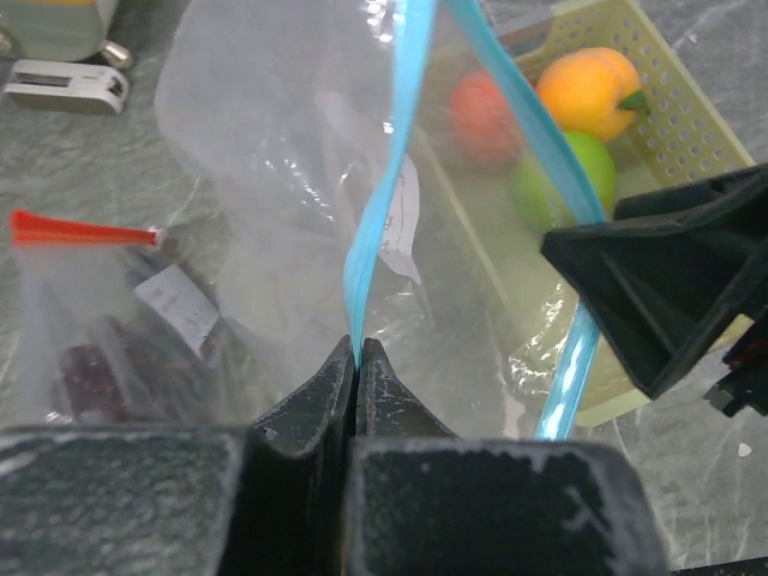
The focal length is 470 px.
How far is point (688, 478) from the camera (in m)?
0.352
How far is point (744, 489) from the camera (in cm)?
34.9
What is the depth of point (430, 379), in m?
0.378
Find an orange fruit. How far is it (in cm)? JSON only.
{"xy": [591, 89], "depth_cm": 35.9}
